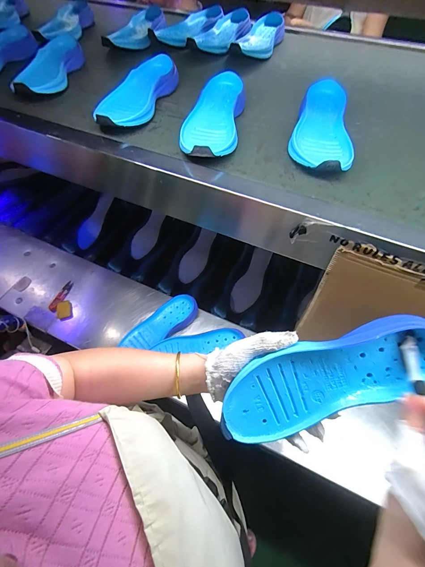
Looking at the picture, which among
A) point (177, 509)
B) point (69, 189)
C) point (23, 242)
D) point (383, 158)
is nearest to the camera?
point (177, 509)

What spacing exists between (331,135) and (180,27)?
0.627 meters

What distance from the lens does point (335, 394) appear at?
31.7 cm

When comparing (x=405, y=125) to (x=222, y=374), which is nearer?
(x=222, y=374)

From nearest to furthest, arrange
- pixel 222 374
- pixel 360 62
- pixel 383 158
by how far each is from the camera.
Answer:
pixel 222 374 → pixel 383 158 → pixel 360 62

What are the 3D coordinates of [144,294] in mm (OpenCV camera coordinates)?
(-200, 31, 818)

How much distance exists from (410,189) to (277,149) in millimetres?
215

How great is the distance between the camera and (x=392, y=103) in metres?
0.577

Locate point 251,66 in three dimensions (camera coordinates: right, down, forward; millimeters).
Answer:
(97, -542, 694)

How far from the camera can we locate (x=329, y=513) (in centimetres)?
55.9

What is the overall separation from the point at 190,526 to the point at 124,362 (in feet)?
0.630

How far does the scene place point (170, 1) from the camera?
4.430 feet

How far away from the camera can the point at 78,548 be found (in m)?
0.183

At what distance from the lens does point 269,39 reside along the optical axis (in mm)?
729

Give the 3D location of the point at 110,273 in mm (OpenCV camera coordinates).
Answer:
(-324, -31, 883)

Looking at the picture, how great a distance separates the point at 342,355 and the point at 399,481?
119 millimetres

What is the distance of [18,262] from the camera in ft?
2.986

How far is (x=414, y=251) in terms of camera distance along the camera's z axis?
0.357 metres

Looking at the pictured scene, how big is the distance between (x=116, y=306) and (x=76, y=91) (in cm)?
53.7

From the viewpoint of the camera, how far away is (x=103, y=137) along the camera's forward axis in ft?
1.668

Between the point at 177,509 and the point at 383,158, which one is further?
the point at 383,158

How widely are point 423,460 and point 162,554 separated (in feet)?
0.700

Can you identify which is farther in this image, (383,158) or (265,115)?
(265,115)
